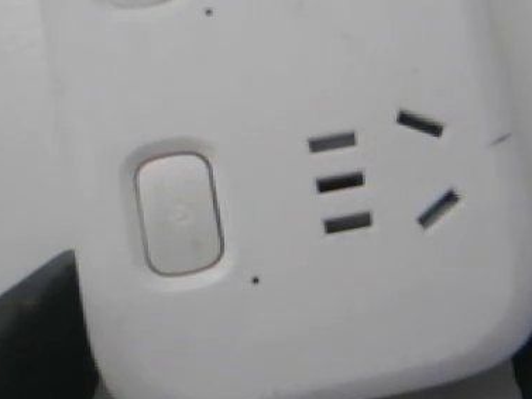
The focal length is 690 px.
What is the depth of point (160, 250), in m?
0.100
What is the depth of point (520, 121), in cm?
14.3
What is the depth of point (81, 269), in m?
0.100
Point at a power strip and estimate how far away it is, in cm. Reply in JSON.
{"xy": [306, 240], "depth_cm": 10.1}
